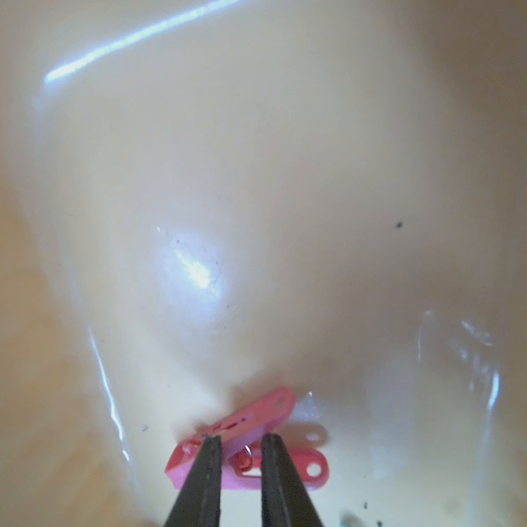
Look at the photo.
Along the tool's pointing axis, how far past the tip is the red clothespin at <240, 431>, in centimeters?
0.7 centimeters from the fingertips.
